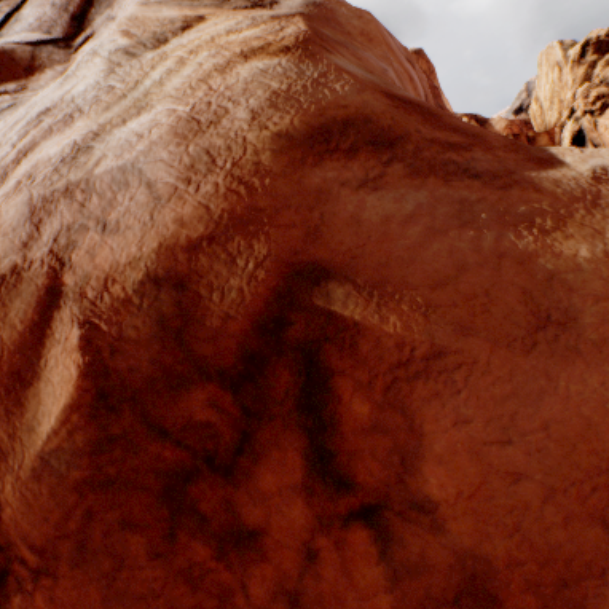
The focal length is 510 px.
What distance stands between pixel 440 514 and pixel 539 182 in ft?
7.86

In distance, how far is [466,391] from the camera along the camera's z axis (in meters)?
3.04

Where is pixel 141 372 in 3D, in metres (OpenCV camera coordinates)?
(-1.17, 0.49, 3.70)

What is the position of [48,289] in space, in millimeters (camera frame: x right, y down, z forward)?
(-2098, -122, 4234)

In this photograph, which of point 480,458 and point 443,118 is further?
point 443,118

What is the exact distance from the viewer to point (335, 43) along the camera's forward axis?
5.25m

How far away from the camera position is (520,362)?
2.96 m

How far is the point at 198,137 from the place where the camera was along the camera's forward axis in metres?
3.95

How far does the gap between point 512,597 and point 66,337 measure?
11.9 ft

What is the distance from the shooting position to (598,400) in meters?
2.89

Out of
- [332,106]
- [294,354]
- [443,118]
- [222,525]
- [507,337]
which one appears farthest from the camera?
[443,118]

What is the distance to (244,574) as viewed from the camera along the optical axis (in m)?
3.53

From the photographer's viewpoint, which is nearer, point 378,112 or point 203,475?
point 203,475

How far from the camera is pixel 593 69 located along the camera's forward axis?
168 feet

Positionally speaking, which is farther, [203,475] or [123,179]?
[123,179]

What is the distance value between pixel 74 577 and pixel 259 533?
1828mm

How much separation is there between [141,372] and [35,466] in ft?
4.58

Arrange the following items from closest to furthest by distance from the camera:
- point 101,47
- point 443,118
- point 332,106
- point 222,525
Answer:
1. point 222,525
2. point 332,106
3. point 443,118
4. point 101,47

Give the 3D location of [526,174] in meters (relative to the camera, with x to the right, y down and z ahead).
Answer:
(1.63, -0.95, 3.70)

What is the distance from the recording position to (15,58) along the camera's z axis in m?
9.29

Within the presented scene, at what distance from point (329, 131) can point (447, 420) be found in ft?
7.33

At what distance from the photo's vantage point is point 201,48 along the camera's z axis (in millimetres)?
4821

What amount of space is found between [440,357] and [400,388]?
1.00 ft
